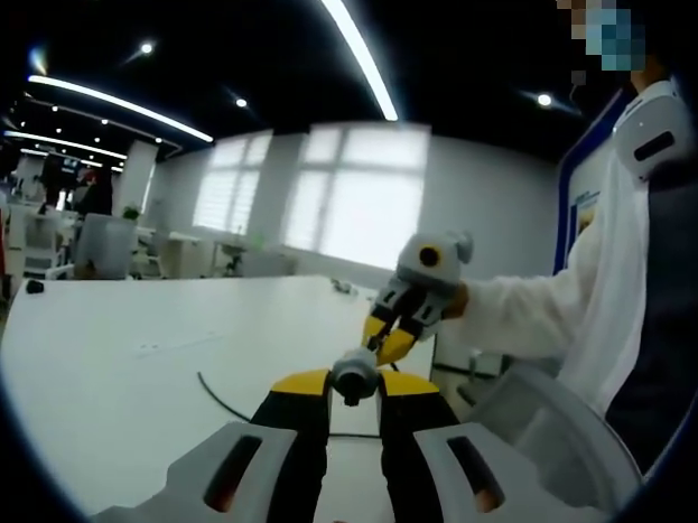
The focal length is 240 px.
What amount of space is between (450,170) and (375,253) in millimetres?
1241

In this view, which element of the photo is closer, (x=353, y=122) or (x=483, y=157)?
(x=483, y=157)

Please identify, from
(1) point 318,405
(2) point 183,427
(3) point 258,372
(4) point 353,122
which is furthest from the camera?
(4) point 353,122

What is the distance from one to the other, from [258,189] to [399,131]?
2.09 metres

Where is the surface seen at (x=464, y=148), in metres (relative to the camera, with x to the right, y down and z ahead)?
(1.272, -1.259, 2.192)

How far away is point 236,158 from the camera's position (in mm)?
3361

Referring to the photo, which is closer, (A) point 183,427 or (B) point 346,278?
(A) point 183,427

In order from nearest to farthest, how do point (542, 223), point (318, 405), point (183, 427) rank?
point (318, 405) → point (183, 427) → point (542, 223)

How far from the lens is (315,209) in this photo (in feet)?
9.32

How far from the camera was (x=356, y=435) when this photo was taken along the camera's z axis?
343mm

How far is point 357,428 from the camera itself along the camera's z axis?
0.37 m

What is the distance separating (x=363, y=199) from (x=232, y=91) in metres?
2.33

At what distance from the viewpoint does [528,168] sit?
1.91 meters

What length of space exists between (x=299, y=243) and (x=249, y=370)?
250.7 centimetres

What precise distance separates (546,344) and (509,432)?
0.15 m

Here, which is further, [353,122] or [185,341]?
[353,122]

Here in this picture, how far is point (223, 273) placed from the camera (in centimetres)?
299.1

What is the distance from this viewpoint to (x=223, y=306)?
33.19 inches

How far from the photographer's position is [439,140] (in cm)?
229.3

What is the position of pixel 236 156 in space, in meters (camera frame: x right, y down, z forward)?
(-1.872, -1.757, 3.367)

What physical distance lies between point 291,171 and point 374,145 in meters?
1.16

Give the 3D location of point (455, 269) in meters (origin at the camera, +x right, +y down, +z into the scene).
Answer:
(0.125, 0.009, 0.259)

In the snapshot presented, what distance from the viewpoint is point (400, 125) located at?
2.47 m
